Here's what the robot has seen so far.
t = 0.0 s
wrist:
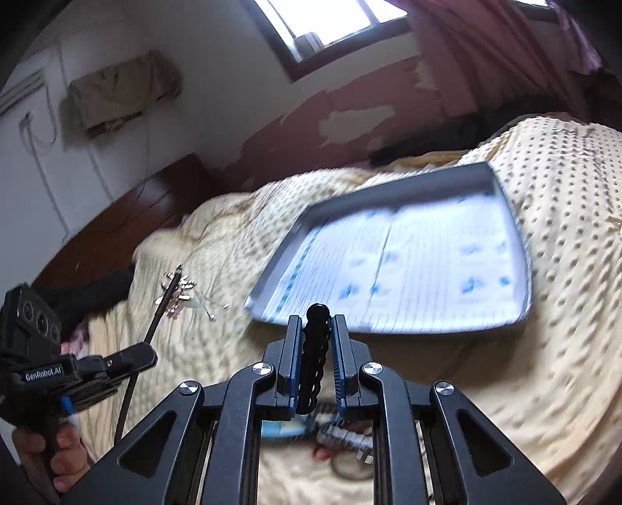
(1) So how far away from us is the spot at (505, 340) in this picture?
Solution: 14.0 cm.
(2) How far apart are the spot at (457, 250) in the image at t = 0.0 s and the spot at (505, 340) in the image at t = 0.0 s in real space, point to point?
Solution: 12.1 cm.
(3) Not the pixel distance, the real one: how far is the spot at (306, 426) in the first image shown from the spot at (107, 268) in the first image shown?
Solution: 128.7 cm.
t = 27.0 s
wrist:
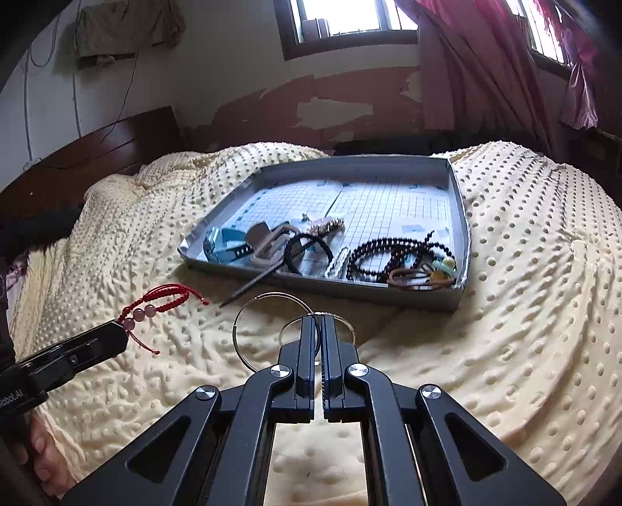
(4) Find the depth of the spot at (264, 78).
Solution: 95.4 cm.
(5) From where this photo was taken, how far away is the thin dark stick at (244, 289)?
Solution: 19.3 cm.
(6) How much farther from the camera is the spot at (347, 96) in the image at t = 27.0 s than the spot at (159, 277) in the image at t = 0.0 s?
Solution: 24.1 cm.
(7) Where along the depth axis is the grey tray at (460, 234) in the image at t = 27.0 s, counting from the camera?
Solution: 20.4 cm.
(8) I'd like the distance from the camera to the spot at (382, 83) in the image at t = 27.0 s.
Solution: 80.1 cm.
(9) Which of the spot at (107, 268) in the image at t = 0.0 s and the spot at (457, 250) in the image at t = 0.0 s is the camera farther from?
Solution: The spot at (107, 268) in the image at t = 0.0 s.
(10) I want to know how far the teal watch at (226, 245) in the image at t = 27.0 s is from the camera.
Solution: 29.6 cm.
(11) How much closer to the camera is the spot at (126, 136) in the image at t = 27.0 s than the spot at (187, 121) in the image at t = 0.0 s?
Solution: 38.1 cm.
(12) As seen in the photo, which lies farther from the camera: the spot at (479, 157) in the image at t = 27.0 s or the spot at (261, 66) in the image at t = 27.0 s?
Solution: The spot at (261, 66) in the image at t = 27.0 s.
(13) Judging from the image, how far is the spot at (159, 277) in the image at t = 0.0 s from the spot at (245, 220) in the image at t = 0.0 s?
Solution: 34.2 cm.
